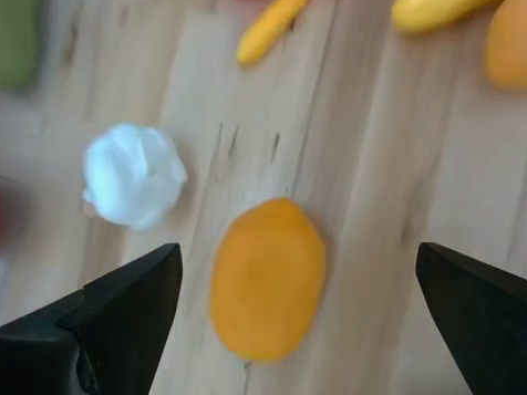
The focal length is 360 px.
### How wide is the orange-yellow round fruit at pixel <269, 263> where the fingers would close on it? No need to be exact.
0.05m

### Work out how far the orange-yellow round fruit at pixel <269, 263> is from the camera's viewpoint. No need to be exact.
0.16m, roughly.

### How long is the orange-yellow round fruit at pixel <269, 263>? No need to be exact.
About 0.08m.

